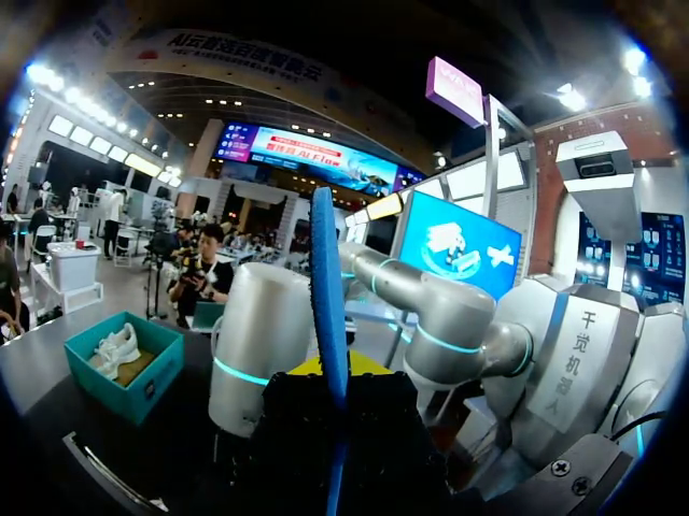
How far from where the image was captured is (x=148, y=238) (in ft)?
12.332

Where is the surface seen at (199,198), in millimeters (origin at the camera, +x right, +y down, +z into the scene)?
(-4601, -2089, 6078)

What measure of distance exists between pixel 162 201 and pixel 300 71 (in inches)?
205.50

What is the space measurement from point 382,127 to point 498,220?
154.79 inches

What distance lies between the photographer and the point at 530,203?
2003mm

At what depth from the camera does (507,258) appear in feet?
4.925

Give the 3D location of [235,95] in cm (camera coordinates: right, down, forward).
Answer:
(-298.3, -466.9, 450.7)

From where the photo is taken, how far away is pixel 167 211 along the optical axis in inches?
196.52

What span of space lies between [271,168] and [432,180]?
191.57 inches

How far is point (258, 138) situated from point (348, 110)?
3.060m

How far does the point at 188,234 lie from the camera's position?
9.149ft

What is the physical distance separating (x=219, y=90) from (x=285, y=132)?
2574 mm

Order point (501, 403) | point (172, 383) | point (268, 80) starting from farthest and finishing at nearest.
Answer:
1. point (268, 80)
2. point (172, 383)
3. point (501, 403)

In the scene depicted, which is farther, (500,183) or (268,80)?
(268,80)

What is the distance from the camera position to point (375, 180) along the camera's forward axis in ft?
21.225

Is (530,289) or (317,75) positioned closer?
(530,289)

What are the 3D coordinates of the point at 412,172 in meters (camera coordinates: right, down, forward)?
(2.151, -2.790, 6.386)

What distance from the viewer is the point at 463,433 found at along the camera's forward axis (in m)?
0.837

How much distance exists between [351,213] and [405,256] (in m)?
5.837

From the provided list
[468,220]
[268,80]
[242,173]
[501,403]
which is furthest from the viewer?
[242,173]

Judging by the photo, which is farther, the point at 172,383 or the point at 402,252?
the point at 402,252

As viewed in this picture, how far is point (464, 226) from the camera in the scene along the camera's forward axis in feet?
4.873

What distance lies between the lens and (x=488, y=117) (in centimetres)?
164.8
